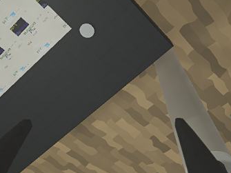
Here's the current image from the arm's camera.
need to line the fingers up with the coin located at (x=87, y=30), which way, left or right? left
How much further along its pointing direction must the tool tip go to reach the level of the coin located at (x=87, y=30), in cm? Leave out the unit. 17.5
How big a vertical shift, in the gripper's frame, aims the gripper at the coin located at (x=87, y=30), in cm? 0.7 up
